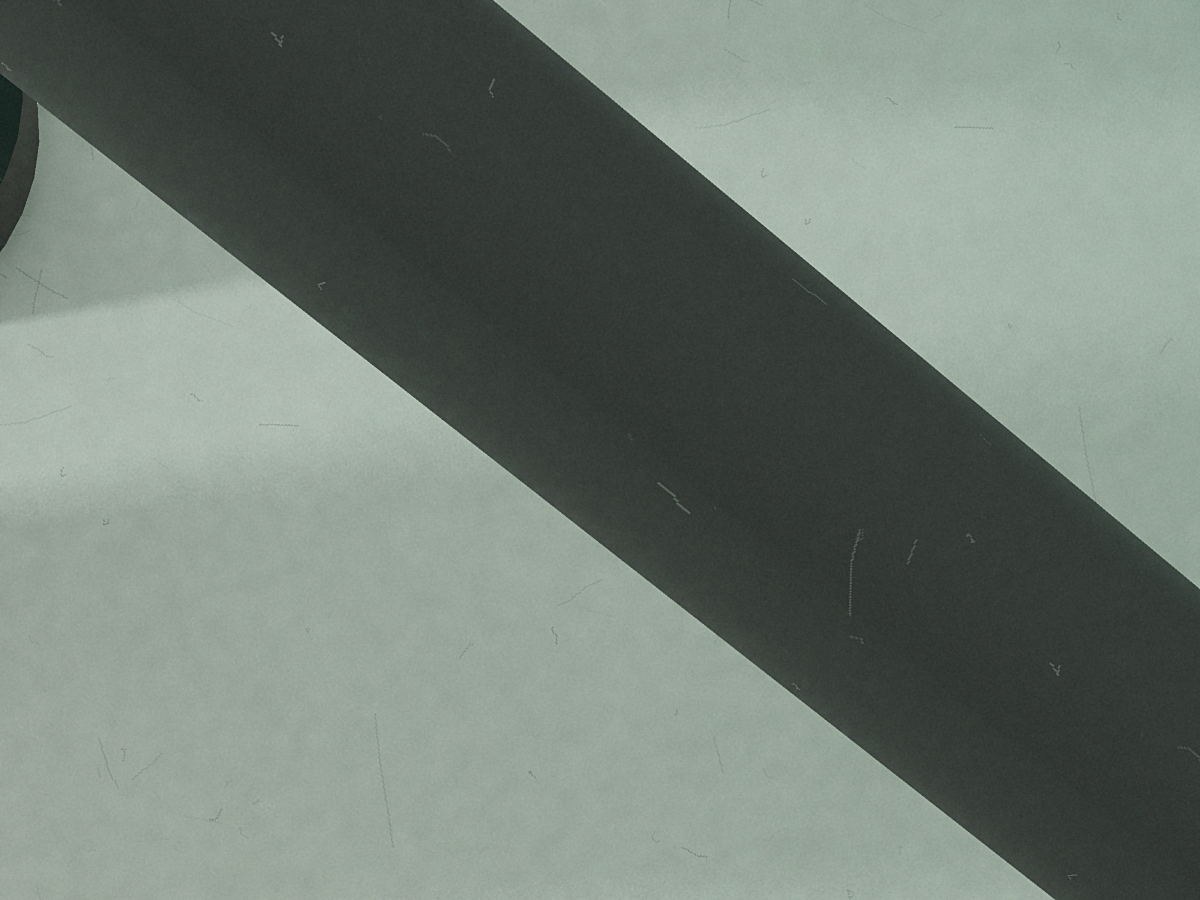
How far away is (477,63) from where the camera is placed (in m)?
0.604

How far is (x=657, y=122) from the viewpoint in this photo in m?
0.905

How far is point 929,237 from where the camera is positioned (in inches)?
35.41

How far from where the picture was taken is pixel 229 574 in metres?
0.883

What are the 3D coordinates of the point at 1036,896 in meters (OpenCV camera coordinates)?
(0.086, 0.088, 0.868)

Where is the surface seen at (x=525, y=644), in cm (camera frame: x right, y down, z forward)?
(-1.5, 3.9, 88.0)

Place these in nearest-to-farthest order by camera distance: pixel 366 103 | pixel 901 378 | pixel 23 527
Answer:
1. pixel 366 103
2. pixel 901 378
3. pixel 23 527

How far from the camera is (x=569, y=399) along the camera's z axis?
614mm

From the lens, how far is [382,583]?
2.895ft

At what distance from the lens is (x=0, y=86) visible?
0.870 m

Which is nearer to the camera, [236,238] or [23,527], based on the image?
[236,238]

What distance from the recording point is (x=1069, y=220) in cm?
90.0

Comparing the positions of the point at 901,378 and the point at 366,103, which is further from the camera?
the point at 901,378

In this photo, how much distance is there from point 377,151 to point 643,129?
0.047 metres

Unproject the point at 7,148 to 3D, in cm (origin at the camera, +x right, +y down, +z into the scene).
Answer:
(-11.8, -6.0, 87.0)

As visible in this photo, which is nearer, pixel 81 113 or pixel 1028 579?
pixel 81 113

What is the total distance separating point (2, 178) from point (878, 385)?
0.289m

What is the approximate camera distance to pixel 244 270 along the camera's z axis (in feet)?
2.944

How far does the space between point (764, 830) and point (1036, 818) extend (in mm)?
220

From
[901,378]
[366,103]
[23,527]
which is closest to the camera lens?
[366,103]

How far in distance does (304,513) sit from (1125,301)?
173mm

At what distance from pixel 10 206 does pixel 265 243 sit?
0.947ft
